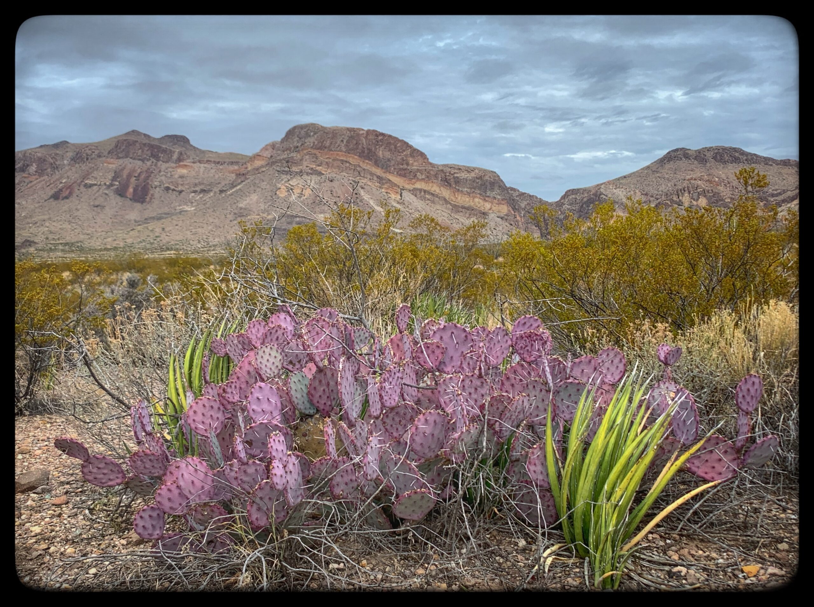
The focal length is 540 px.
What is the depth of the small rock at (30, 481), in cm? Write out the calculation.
Opposite edges: (15, 483), (49, 478)
Real size ≈ 18.2 cm
Size in pixels = √((49 - 15)² + (483 - 478)²) = 34 px
Distance from the camera = focal length × real size / size in pixels = 540 × 18.2 / 34 = 289.1 cm
